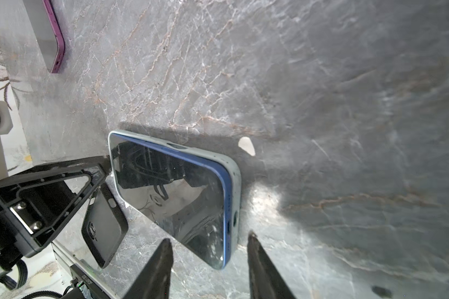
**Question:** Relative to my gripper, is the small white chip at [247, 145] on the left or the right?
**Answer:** right

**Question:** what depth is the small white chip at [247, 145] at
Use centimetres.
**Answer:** around 11.3 centimetres

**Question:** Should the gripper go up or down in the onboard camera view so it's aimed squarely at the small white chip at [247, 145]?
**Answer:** up

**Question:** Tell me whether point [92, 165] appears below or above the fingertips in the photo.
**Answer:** above

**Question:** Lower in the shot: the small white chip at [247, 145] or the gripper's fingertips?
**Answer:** the gripper's fingertips

